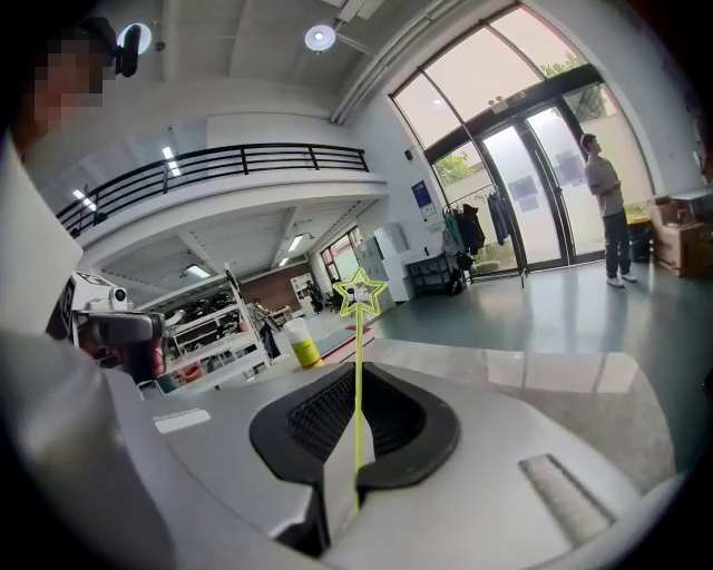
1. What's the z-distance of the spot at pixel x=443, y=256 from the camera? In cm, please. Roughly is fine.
Roughly 284cm from the viewpoint.
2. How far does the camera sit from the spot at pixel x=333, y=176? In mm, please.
Looks like 2602mm.
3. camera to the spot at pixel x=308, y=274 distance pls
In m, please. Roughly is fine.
The spot at pixel x=308, y=274 sits about 5.97m away.
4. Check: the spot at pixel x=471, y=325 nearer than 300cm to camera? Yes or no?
Yes
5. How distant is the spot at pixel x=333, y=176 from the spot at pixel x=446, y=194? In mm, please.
They're about 2069mm apart.
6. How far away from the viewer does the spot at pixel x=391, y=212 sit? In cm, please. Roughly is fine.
Looks like 347cm.
